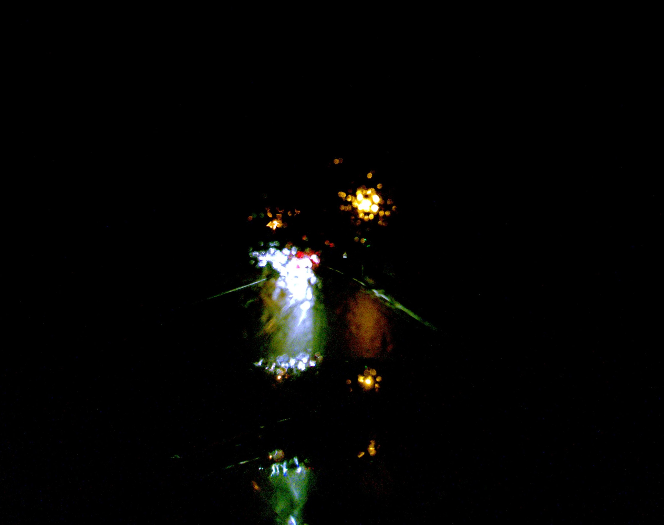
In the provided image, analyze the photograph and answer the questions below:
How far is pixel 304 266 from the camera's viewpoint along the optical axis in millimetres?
28457

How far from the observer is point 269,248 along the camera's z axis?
26.2m

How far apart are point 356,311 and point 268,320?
2.58 metres

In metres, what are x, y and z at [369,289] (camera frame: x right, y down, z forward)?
(1.75, 1.50, 13.25)

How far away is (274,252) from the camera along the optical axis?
2629 centimetres

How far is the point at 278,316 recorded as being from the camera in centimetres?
703

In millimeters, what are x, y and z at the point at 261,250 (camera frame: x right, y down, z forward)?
(-7795, -1086, 25948)

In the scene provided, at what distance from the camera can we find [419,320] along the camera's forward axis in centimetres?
637

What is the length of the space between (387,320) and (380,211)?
31516 millimetres

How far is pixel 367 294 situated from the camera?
11.2 metres

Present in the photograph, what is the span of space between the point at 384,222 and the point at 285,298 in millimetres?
27994

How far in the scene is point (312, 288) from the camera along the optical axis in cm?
1388

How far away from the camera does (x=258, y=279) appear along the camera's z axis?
63.7 ft

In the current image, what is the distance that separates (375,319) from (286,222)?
21555 millimetres

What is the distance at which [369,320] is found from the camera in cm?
628

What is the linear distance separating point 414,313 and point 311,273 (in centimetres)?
2232

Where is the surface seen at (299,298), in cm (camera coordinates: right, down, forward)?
(-151, 149, 999)

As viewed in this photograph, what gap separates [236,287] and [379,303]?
9.41 m
